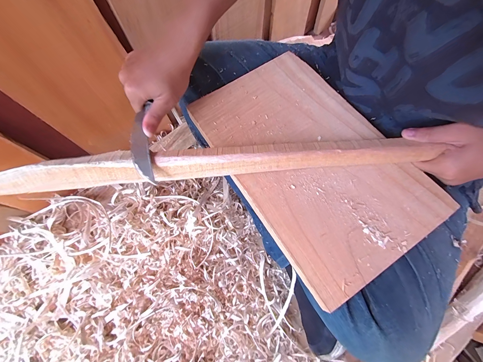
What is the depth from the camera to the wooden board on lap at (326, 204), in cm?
31.0
